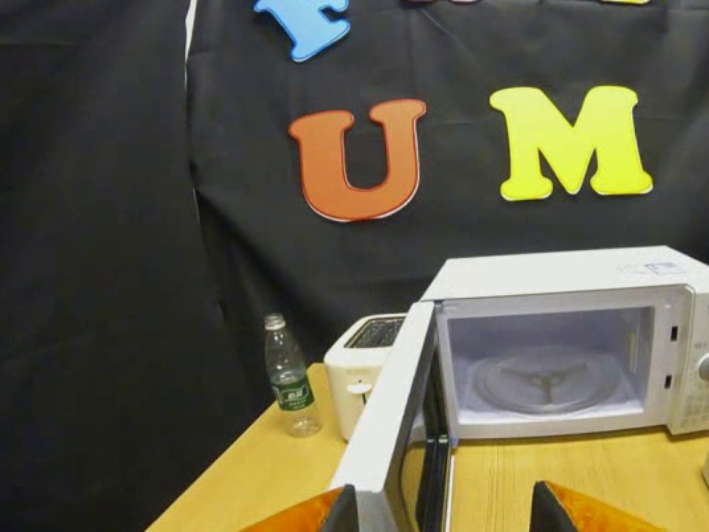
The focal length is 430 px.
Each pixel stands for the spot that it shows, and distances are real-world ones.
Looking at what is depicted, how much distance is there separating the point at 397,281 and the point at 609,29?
2.744 ft

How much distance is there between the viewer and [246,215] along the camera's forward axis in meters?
0.939

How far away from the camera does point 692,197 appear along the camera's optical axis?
688 mm

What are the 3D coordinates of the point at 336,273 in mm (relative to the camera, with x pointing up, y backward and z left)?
(-17, -921, 40)

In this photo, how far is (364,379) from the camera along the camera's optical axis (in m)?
0.521

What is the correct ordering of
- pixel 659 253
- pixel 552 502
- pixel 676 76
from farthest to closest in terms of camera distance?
pixel 676 76, pixel 659 253, pixel 552 502

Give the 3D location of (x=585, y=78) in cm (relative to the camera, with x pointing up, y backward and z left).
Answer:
(48.8, -74.4, -47.0)

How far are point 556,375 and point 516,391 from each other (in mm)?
75

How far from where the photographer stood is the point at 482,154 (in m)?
0.828

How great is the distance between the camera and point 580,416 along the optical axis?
0.454 metres

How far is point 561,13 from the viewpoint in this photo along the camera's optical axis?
2.384ft

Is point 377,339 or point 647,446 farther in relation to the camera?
point 377,339

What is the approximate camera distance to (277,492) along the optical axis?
0.465 m

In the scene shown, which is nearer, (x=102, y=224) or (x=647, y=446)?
(x=647, y=446)

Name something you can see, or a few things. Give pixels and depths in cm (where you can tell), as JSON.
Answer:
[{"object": "glass turntable", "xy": [542, 379]}, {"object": "white microwave", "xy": [595, 332], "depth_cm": 58.2}, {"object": "water bottle", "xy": [289, 372]}, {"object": "white toaster", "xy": [361, 359], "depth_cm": 53.0}]

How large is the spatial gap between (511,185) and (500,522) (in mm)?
711

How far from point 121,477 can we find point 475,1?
4.652ft

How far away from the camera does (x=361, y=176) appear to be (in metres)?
0.891
